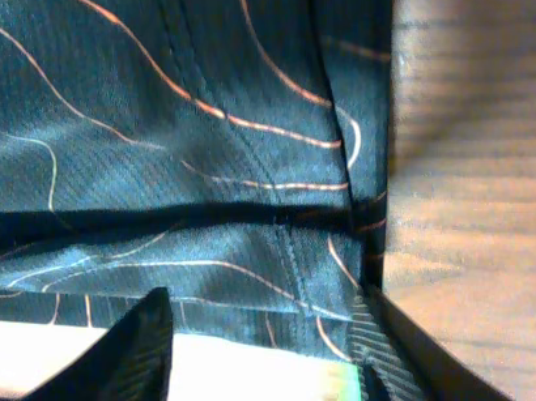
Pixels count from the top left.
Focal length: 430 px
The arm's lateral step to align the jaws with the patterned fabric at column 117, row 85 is 3 centimetres to the left.
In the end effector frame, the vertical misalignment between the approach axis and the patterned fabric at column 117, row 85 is 5 centimetres up.
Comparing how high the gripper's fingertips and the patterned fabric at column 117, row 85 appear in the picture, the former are lower.
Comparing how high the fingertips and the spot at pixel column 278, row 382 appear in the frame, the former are higher.
